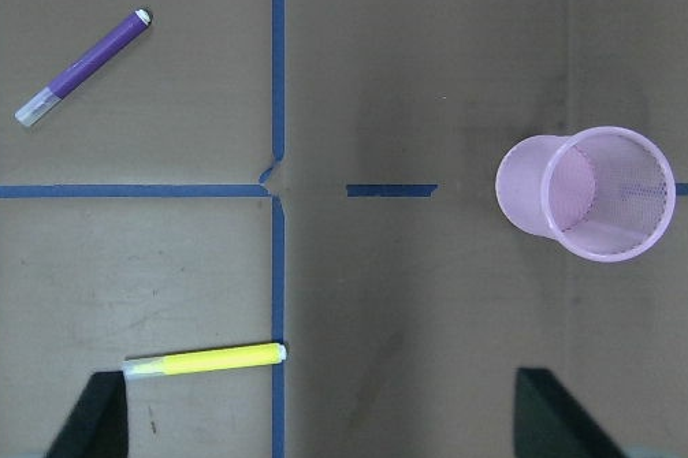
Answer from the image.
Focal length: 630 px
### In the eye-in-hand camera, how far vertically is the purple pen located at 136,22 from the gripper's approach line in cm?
12.2 centimeters up

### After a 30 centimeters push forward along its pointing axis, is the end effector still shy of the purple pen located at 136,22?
yes

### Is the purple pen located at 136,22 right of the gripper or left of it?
left

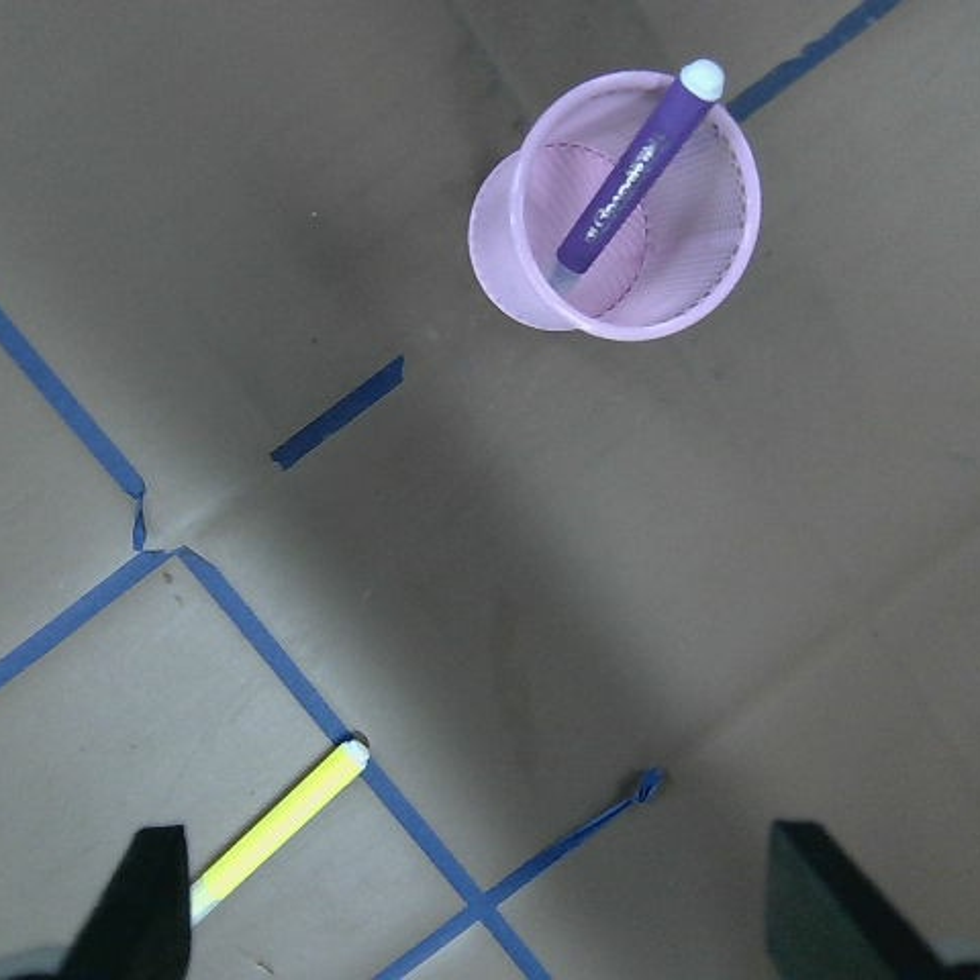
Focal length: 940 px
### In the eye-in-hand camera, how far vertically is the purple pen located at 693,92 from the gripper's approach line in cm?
17.2 centimeters up

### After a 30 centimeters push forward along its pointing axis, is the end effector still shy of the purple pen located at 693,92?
no

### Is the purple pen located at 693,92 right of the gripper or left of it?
right

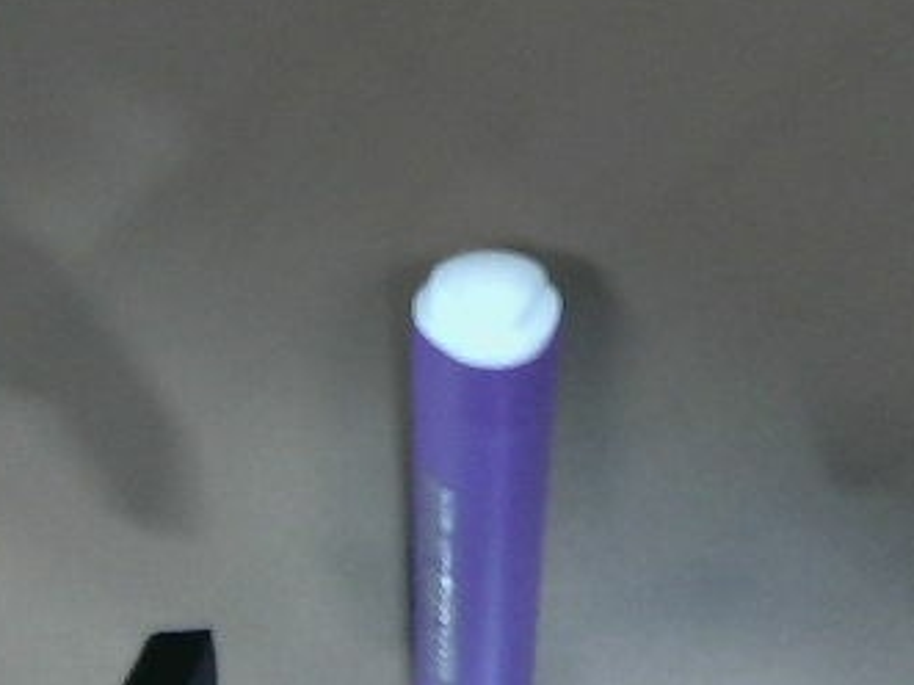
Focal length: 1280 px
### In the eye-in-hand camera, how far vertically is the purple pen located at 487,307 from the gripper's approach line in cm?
4.8 centimeters up

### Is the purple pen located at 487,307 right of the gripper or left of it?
left

